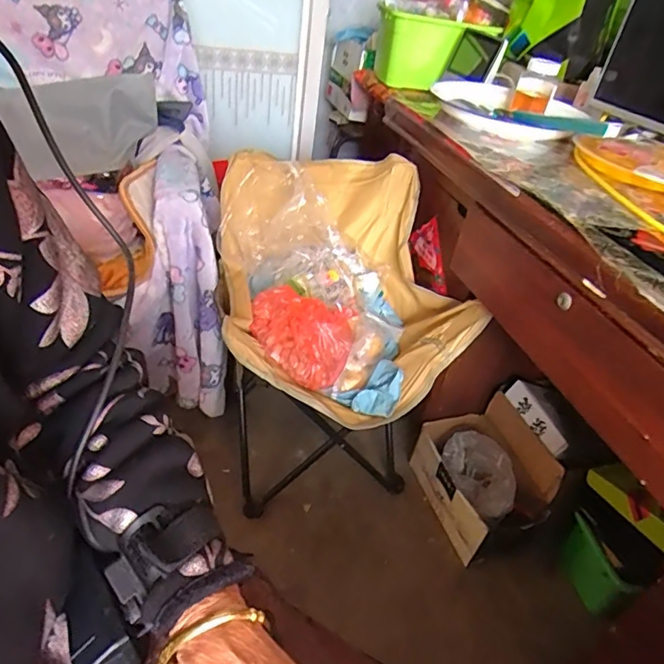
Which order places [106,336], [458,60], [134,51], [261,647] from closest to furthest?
[261,647], [106,336], [134,51], [458,60]

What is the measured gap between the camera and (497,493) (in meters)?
1.079

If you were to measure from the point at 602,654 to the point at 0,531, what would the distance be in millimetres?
867

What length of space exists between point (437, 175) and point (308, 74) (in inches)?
27.51

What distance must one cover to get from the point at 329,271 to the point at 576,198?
46.5cm

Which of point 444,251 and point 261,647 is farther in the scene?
point 444,251

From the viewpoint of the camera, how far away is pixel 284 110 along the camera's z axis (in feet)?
5.246

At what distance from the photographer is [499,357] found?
1172 mm

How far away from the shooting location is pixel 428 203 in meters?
1.108

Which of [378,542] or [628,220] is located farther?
[378,542]

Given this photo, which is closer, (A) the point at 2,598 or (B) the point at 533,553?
(A) the point at 2,598

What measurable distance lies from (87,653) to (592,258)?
0.656 meters

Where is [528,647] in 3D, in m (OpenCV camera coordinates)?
(0.363, 0.584, 0.942)

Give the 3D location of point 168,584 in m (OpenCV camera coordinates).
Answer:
(-0.085, 0.131, 0.264)

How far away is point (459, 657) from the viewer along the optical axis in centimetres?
96.1

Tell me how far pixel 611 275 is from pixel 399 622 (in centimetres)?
78.6

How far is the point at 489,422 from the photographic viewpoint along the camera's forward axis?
120.1cm

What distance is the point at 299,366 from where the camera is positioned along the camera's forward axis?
878 millimetres

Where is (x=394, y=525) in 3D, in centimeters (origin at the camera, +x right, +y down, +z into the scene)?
(13.9, 43.3, 113.7)

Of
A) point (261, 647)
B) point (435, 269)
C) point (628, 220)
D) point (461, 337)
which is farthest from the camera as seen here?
point (435, 269)

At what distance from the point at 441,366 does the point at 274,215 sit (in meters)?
0.442

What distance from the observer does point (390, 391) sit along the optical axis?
3.142 ft

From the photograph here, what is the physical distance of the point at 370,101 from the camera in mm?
1753
